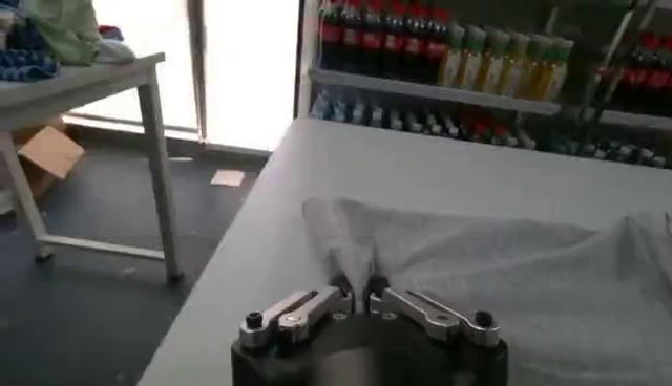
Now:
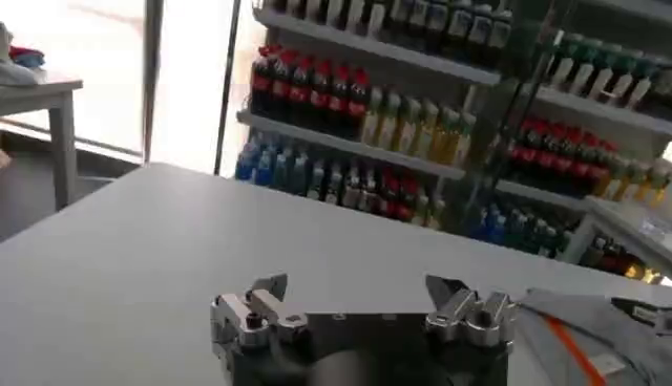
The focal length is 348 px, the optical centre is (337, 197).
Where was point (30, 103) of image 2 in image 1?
[126, 81]
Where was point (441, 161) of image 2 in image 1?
[532, 96]
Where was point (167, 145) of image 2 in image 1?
[225, 117]
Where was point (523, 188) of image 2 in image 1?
[629, 116]
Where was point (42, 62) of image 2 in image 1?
[122, 38]
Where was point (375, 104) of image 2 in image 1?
[457, 40]
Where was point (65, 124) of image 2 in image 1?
[154, 101]
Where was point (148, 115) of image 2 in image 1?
[200, 88]
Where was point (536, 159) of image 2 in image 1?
[645, 81]
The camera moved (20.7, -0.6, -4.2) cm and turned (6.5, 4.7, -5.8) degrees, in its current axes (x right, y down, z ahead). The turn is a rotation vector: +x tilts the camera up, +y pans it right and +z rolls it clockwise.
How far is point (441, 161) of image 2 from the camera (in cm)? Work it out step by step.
In image 1: (532, 96)
Lens distortion: small
Corrected for the turn = (532, 96) rotated by (-6.5, -4.7, 5.8) degrees = (499, 158)
Shift in x = 499 - 441 = 58 px
Pixels from centre = 499 - 337 = 162 px
Depth = (focal length × move right - pixels from centre × move ahead) / shift = (348 × 20.7 - 162 × (-4.2)) / 58 = (7203.6 - (-680.4)) / 58 = 7884 / 58 = 135.9 cm
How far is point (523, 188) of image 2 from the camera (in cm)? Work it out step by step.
In image 1: (629, 116)
Lens distortion: small
Corrected for the turn = (629, 116) rotated by (-6.5, -4.7, 5.8) degrees = (584, 186)
Shift in x = 584 - 523 = 61 px
Pixels from centre = 584 - 337 = 247 px
Depth = (focal length × move right - pixels from centre × move ahead) / shift = (348 × 20.7 - 247 × (-4.2)) / 61 = (7203.6 - (-1037.4)) / 61 = 8241 / 61 = 135.1 cm
